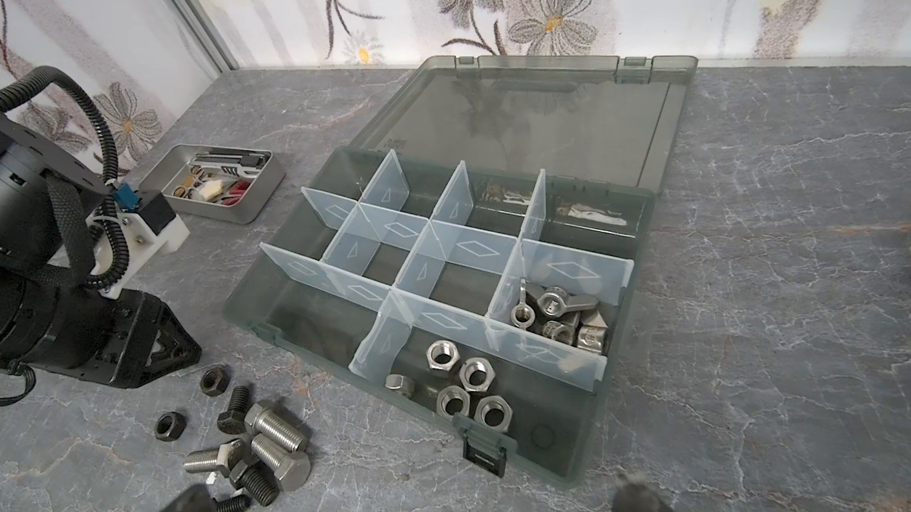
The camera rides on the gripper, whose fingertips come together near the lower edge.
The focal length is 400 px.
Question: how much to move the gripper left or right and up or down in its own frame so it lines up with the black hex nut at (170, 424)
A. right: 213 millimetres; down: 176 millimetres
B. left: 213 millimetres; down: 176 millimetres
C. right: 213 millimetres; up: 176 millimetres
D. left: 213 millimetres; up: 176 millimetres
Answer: B

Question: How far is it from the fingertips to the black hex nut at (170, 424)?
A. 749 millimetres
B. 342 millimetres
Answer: B

